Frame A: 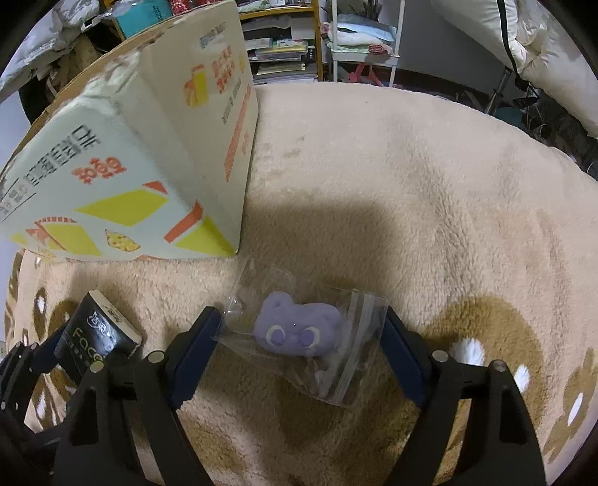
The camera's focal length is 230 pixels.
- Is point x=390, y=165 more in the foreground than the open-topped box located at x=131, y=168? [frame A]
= No.
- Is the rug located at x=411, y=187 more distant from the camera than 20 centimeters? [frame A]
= No.
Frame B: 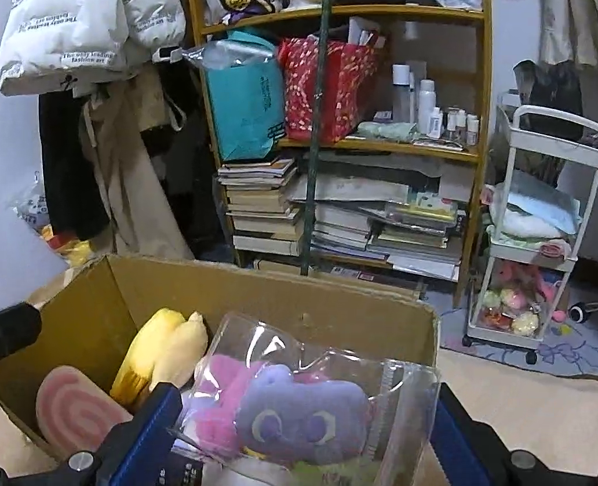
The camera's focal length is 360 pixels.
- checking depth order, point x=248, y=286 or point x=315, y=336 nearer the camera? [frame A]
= point x=315, y=336
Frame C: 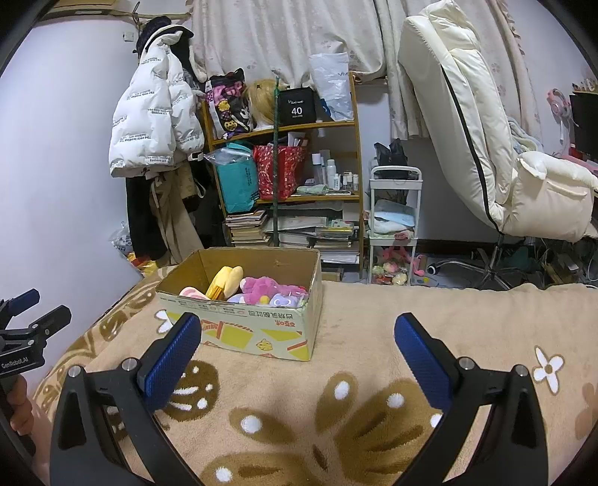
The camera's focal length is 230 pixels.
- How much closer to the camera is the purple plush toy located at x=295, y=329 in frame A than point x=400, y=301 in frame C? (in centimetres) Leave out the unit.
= 30.0
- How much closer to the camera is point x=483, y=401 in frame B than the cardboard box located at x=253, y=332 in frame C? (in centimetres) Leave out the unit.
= 6.2
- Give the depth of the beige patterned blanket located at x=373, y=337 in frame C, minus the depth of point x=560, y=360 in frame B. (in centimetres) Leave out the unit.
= -36.4
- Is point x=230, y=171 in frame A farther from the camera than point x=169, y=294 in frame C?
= No.
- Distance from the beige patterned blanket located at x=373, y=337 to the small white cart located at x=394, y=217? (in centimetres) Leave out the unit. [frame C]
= 65.6
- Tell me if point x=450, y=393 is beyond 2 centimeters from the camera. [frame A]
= Yes.
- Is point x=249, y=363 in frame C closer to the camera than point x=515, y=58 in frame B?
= Yes.
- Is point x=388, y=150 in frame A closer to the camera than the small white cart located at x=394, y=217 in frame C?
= Yes.
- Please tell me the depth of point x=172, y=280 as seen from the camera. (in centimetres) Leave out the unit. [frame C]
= 35.7
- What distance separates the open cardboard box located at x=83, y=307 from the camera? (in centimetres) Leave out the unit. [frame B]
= 23.5
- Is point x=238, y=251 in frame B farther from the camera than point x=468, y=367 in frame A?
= Yes.
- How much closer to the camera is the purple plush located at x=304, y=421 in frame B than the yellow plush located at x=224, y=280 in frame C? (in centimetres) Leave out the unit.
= 28.5
